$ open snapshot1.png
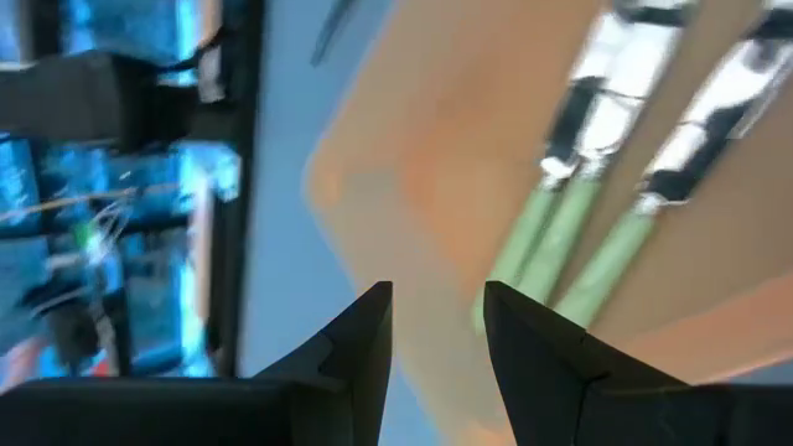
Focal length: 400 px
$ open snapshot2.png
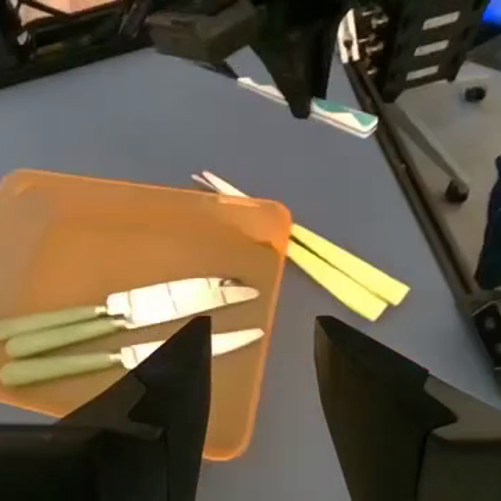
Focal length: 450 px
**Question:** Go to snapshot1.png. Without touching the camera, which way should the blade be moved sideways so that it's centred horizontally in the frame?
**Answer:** left

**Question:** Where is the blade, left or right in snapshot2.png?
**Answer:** left

